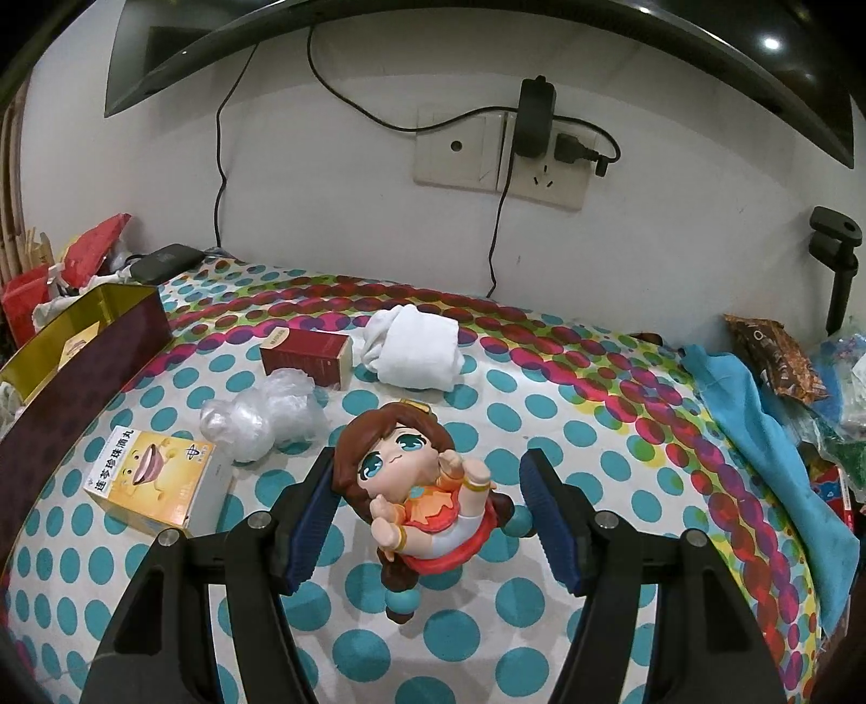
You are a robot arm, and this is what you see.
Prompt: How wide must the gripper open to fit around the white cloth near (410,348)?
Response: 6.5 cm.

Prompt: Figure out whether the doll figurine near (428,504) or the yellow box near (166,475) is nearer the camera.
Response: The doll figurine.

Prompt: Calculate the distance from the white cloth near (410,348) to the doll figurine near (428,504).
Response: 13.7 cm.

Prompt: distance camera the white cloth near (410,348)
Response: 20.9 cm.

